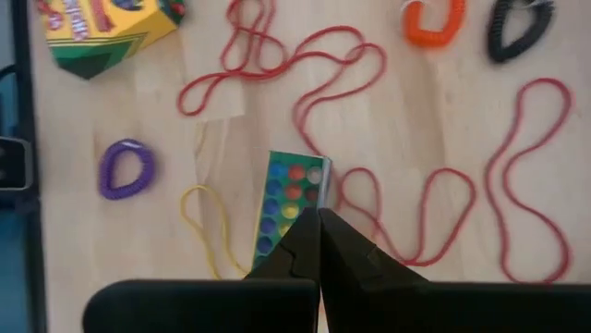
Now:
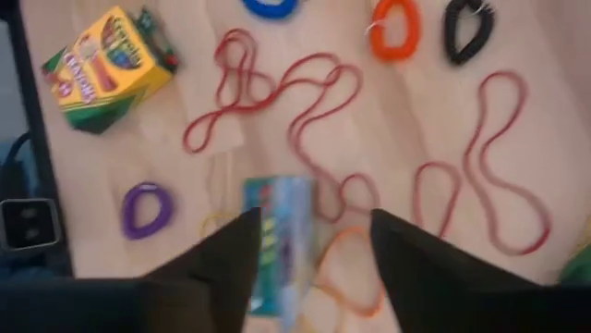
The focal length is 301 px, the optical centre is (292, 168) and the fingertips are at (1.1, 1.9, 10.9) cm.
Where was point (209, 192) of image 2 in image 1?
[197, 161]
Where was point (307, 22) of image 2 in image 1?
out of view
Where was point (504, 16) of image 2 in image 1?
[561, 15]
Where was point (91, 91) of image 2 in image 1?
[84, 28]
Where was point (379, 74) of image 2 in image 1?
[408, 60]
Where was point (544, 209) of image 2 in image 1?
[566, 243]
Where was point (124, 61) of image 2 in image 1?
[125, 1]
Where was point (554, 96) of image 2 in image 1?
out of view
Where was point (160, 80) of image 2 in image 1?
[162, 29]
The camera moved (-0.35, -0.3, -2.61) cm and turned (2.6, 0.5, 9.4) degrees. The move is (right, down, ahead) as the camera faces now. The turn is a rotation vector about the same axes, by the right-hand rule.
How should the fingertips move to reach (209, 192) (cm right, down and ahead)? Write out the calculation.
In image 1: (197, 161)
Lens distortion: small
With the camera's turn undone = (197, 161) rotated by (-2.6, -0.5, -9.4) degrees = (195, 190)
Disparity in x = 195 − 209 = -14 px
Pixels from centre = 195 − 292 = -97 px
Depth = (focal length × move right − pixels from centre × move ahead) ÷ disparity = (301 × (-0.35) − (-97) × (-2.61)) ÷ (-14) = (-105.35 − 253.17) ÷ (-14) = -358.52 ÷ (-14) = 25.6 cm
Right of the camera ≈ -7.2 cm
Down from the camera ≈ 2.1 cm
From the fingertips = (right, down, depth) − fingertips = (-7.2, 2.1, 25.6) − (1.1, 1.9, 10.9) = (-8.3, 0.2, 14.7) cm
If I closed now, would that point be between the fingertips? no
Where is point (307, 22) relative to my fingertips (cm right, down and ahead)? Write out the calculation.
In image 1: out of view, so can't triangulate
Estimated depth ≈ 26.1 cm
Right of the camera = (x − centre x) × depth ÷ focal length = (307 − 292) × 26.1 ÷ 301 = 1.3 cm
Down from the camera = (y − centre y) × depth ÷ focal length = (22 − 168) × 26.1 ÷ 301 = -12.7 cm
From the fingertips = (right, down, depth) − fingertips = (1.3, -12.7, 26.1) − (1.1, 1.9, 10.9) = (0.2, -14.6, 15.2) cm
If I closed now, would that point be between the fingertips? no
